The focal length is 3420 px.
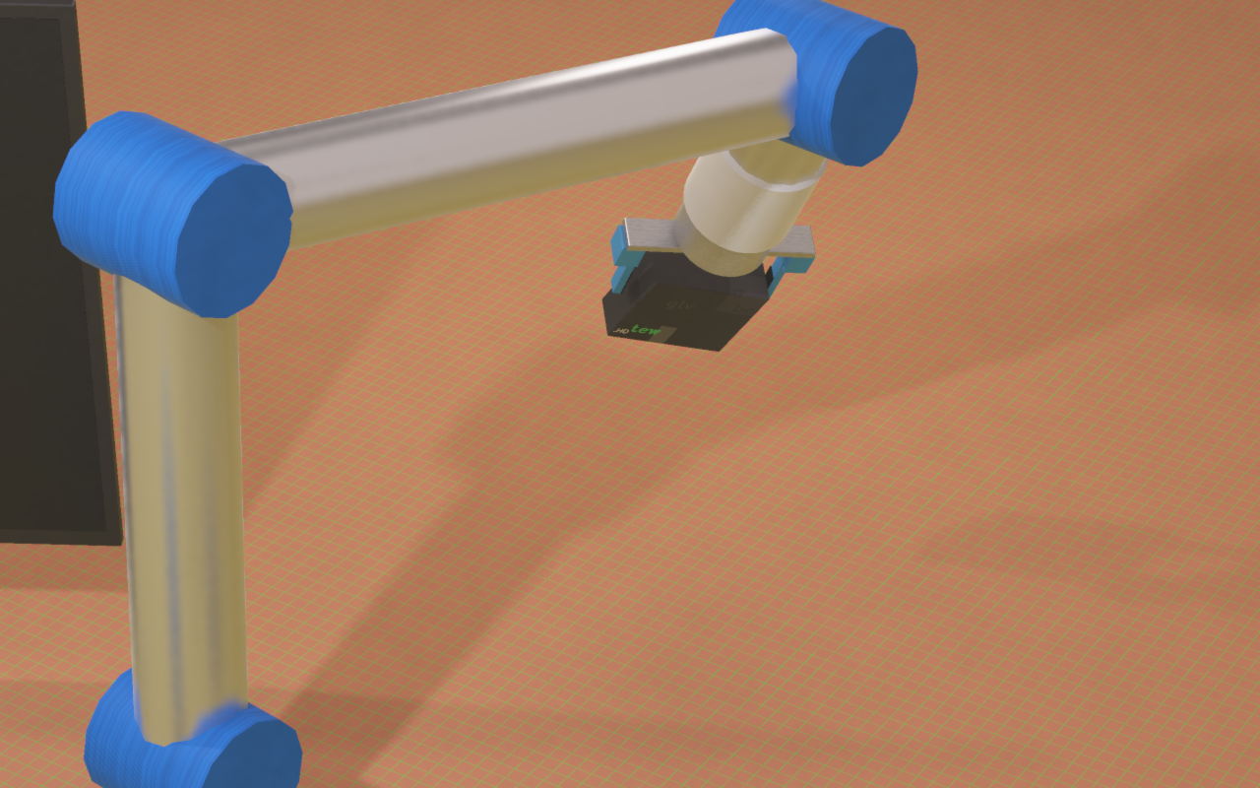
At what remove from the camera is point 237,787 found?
6.457 ft

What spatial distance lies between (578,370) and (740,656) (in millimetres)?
377

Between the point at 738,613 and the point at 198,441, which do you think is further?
the point at 738,613

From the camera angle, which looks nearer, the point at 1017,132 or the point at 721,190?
the point at 721,190

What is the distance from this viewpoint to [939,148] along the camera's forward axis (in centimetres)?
287.0

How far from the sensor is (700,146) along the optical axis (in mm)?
1975

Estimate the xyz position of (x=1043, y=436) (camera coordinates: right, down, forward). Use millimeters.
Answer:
(301, 31, 2488)

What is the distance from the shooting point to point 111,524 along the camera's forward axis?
216.2 cm

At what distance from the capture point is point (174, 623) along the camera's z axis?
1.917m

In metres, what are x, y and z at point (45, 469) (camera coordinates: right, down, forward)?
(-0.366, 0.047, 2.142)

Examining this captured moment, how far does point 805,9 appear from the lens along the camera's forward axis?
79.49 inches

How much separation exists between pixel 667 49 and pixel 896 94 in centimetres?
14.9

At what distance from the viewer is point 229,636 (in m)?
1.936

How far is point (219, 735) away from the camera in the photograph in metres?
1.952

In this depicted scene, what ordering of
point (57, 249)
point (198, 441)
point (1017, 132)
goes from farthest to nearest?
point (1017, 132) → point (57, 249) → point (198, 441)

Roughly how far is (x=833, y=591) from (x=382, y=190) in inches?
23.28

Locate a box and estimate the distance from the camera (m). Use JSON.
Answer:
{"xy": [683, 303], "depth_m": 2.227}

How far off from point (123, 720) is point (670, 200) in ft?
3.082
